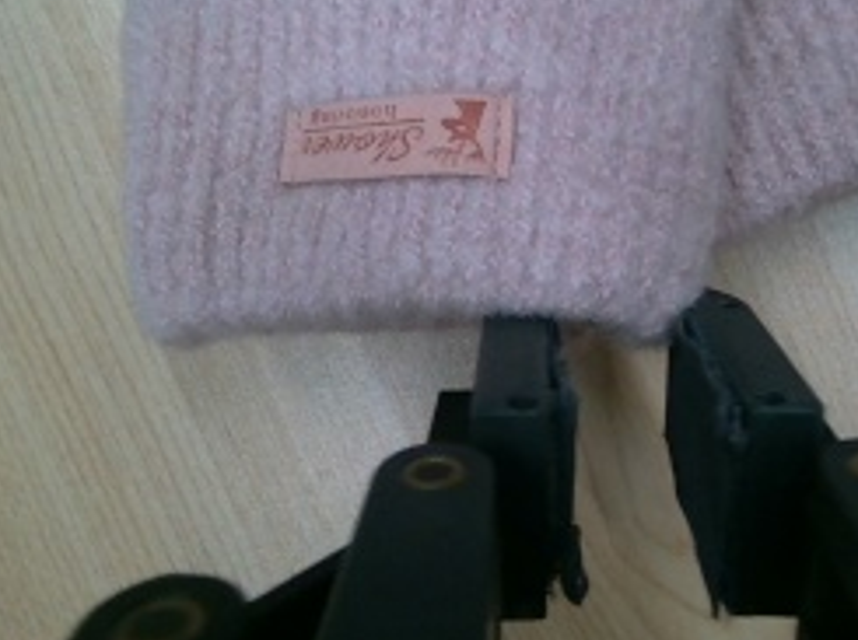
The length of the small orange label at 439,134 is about 3.1 cm.
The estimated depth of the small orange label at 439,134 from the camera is 10.2 cm.
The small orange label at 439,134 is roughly 1.0 cm across.
